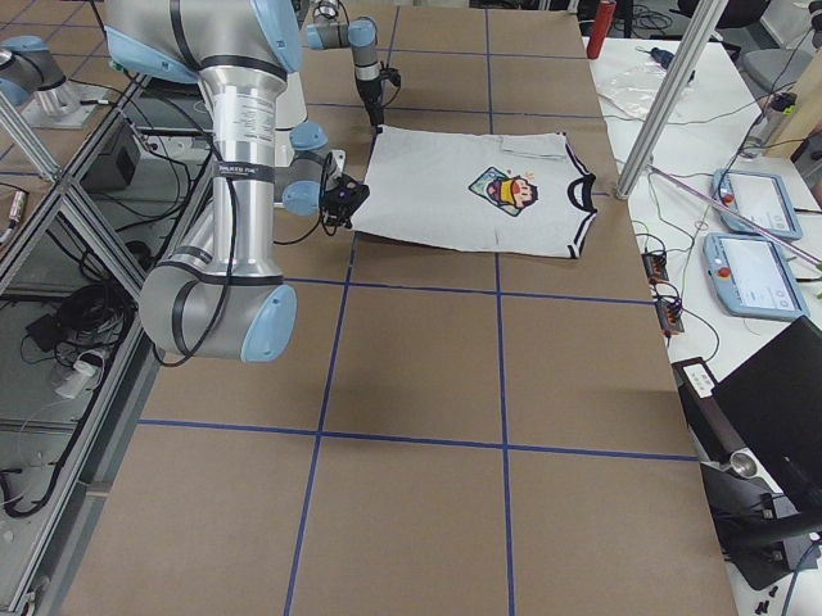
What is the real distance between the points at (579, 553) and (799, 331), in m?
0.546
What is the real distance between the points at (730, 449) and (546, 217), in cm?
73.7
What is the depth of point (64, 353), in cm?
192.1
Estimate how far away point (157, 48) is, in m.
0.640
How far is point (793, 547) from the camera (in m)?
0.950
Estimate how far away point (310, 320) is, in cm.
118.7
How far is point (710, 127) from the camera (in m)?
1.829
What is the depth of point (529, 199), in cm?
144.5
